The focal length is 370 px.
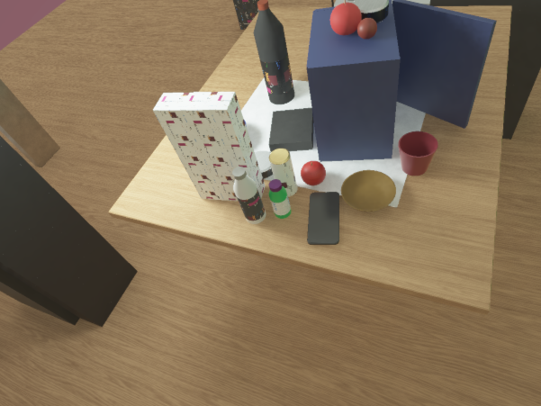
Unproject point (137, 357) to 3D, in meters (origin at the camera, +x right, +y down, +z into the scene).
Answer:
(-0.633, 0.736, 1.778)

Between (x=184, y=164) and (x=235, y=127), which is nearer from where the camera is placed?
(x=235, y=127)

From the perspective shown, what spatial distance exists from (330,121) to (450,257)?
16.35 inches

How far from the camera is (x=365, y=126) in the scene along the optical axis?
0.923 metres

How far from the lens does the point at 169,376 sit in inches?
66.66

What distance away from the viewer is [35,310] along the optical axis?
2060 millimetres

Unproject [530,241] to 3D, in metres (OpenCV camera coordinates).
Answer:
(1.222, 0.181, 1.747)

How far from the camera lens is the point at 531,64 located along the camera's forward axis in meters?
1.778

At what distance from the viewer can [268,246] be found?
2.982ft

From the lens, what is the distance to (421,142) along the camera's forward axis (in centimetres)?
94.3

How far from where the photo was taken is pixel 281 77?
1.156 metres

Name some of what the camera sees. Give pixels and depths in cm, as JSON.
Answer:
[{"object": "can", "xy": [373, 6], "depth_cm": 85.4}, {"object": "bowl", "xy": [368, 190], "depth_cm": 94.5}, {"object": "cup", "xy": [417, 148], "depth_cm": 96.1}, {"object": "box", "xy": [292, 130], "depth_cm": 109.4}]

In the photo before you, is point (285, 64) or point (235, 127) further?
point (285, 64)

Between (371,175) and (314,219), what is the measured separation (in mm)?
190

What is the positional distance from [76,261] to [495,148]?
167.6cm

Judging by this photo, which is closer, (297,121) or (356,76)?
(356,76)

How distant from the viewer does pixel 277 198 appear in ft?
2.917

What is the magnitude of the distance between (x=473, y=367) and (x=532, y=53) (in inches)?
56.65
